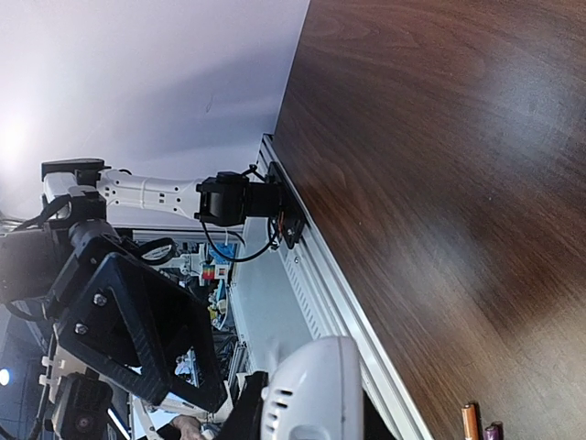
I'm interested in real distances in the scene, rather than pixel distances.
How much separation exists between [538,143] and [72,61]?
2.415 ft

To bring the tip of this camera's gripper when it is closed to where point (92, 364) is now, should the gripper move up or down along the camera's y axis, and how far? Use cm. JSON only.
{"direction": "down", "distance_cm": 1.8}

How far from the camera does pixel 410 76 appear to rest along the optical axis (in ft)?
0.882

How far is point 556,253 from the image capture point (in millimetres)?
143

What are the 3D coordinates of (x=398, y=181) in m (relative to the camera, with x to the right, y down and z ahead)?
(0.098, -0.036, 0.290)

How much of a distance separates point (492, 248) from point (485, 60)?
14.2 cm

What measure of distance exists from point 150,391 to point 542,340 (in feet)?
0.729

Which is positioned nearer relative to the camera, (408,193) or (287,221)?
(408,193)

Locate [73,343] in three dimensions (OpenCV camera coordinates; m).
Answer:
(-0.118, 0.066, 0.125)

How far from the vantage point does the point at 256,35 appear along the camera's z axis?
54.6 centimetres

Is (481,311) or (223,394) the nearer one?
(223,394)

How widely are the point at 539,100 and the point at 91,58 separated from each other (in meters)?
0.702

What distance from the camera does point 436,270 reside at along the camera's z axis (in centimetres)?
24.0

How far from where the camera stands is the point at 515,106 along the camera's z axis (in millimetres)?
169

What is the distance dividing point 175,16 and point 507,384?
71.2 centimetres

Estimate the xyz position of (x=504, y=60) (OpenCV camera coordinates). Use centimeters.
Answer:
(15.1, -11.5, 17.1)

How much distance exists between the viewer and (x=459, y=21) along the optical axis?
20.5cm

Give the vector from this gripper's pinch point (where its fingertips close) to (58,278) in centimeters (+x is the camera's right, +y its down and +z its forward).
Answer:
(-14.4, -1.9, 5.2)

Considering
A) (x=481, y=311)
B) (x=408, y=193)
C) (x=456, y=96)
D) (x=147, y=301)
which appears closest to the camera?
(x=147, y=301)

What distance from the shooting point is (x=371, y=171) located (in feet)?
1.085

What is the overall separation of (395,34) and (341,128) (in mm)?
143

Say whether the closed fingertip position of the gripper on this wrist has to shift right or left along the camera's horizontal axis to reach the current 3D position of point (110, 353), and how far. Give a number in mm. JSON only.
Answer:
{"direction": "left", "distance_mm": 108}

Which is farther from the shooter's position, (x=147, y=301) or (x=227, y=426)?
(x=147, y=301)

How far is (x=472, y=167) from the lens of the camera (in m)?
0.209

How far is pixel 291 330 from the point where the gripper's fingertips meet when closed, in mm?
443

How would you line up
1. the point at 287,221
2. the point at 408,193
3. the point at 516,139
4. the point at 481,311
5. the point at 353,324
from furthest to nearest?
the point at 287,221
the point at 353,324
the point at 408,193
the point at 481,311
the point at 516,139

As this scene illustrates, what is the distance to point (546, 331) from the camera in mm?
143
